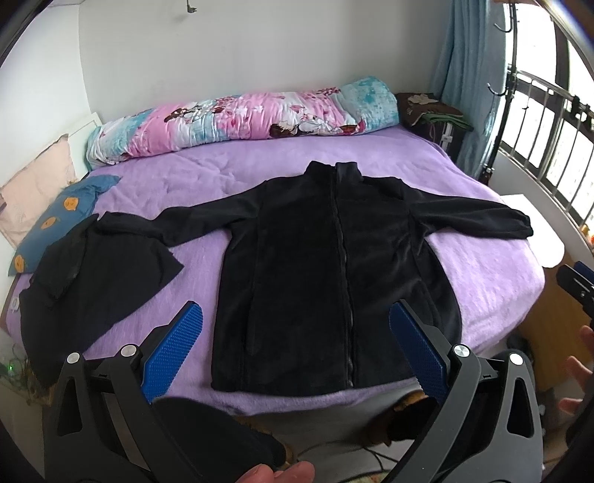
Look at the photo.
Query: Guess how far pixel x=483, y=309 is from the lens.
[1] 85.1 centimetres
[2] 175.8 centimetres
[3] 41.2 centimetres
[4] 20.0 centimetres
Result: 3
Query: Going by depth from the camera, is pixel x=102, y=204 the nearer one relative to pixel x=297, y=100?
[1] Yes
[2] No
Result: 1
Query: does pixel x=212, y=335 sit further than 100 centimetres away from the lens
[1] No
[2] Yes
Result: 1
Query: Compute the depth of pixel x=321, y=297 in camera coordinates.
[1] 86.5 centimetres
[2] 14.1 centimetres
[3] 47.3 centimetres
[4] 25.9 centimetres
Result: 3
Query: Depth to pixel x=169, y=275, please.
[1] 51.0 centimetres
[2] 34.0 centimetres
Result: 1
